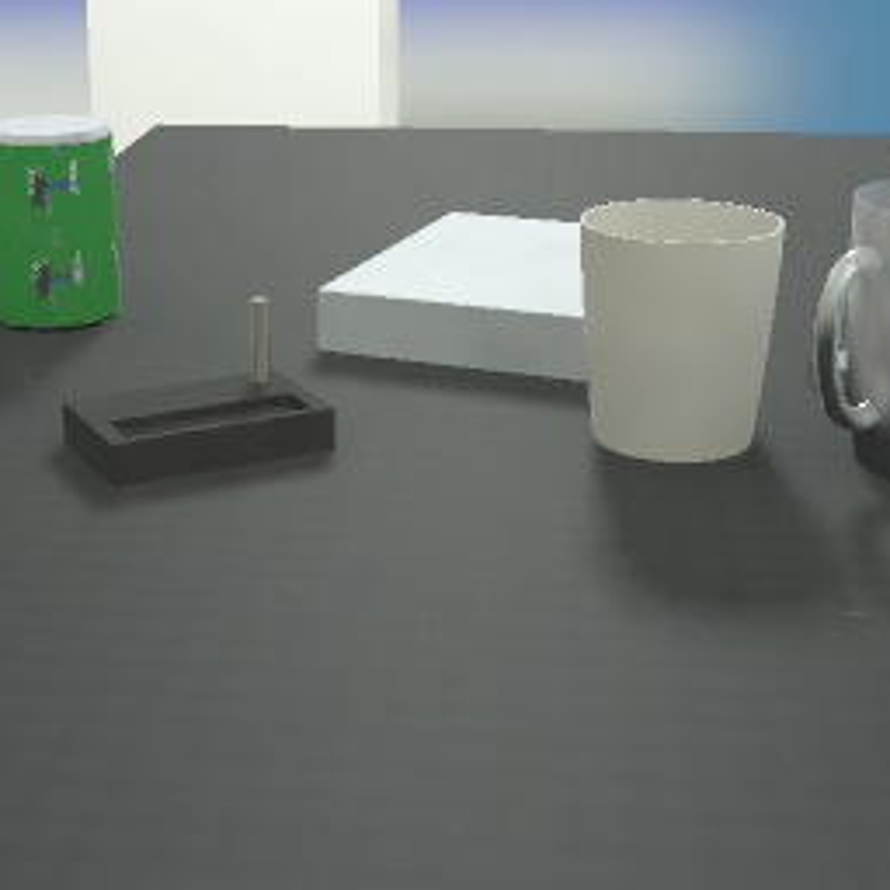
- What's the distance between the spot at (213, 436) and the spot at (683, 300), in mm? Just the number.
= 210
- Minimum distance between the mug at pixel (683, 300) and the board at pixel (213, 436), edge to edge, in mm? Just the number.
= 116
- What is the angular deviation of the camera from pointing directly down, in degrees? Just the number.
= 70
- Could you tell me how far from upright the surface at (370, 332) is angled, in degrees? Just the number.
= 0
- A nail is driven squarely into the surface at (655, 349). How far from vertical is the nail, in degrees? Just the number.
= 85
